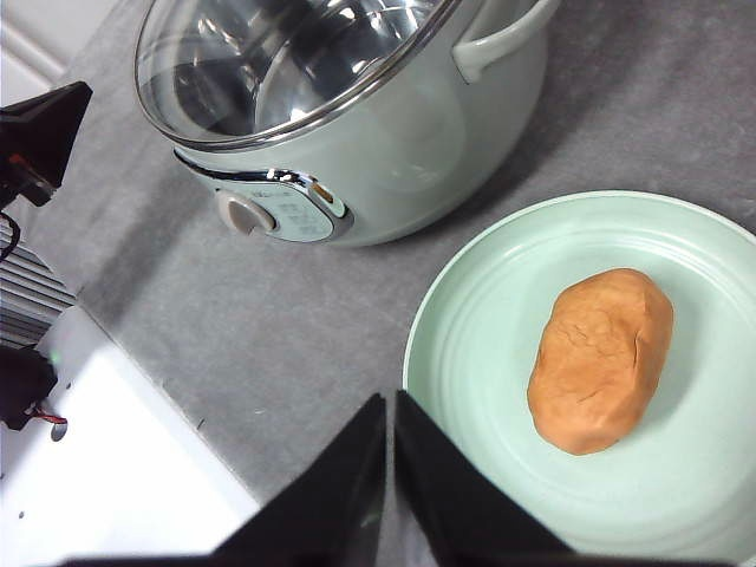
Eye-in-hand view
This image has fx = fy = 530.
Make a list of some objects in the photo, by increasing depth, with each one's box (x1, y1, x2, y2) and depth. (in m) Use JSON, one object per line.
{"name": "orange clay lump", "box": [528, 268, 673, 455], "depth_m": 0.234}
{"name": "light green plate", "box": [404, 191, 756, 561], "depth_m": 0.248}

